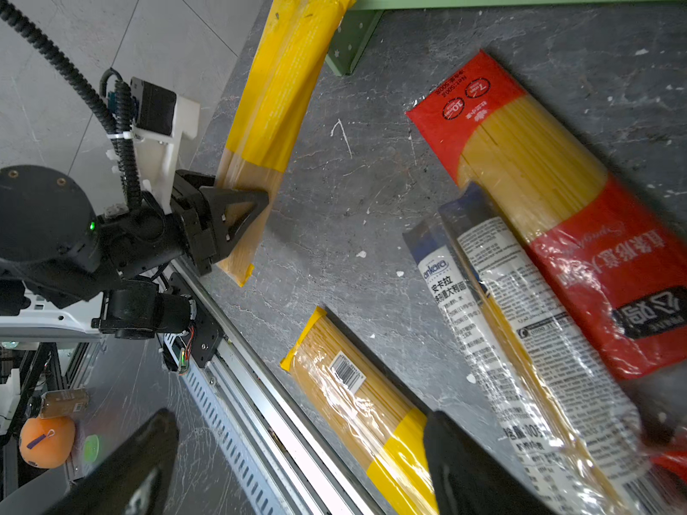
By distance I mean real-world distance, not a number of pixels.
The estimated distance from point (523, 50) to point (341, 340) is 0.34 m.
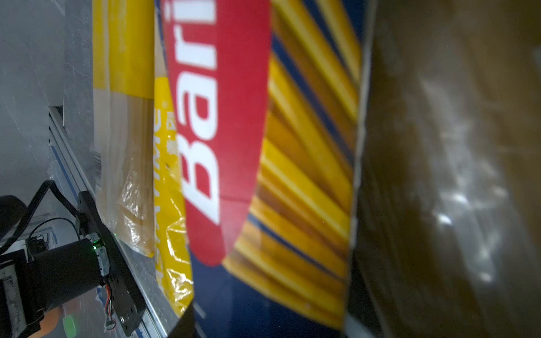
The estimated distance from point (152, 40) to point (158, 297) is 0.15 m.
